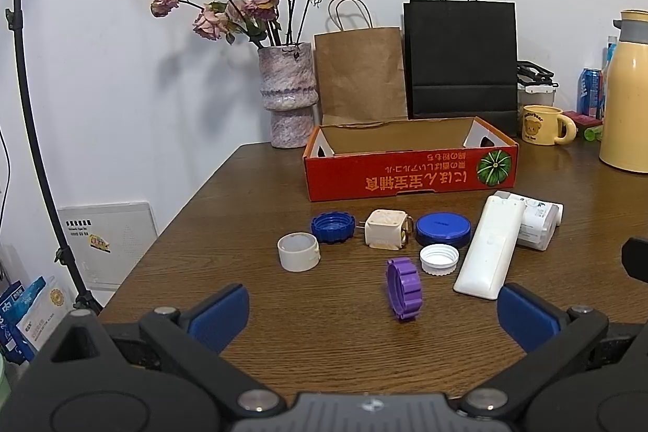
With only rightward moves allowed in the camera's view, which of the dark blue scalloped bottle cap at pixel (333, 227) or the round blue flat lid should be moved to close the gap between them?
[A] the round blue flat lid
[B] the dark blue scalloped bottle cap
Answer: [B]
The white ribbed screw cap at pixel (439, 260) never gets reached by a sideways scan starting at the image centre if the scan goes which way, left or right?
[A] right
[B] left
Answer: [B]
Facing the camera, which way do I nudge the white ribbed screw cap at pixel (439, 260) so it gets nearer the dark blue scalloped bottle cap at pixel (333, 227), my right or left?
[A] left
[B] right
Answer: [B]
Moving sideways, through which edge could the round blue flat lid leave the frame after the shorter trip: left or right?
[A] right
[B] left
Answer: [A]
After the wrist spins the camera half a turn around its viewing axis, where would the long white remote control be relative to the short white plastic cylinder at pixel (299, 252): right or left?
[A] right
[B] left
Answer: [B]
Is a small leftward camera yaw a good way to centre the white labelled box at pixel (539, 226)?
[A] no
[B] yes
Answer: [A]
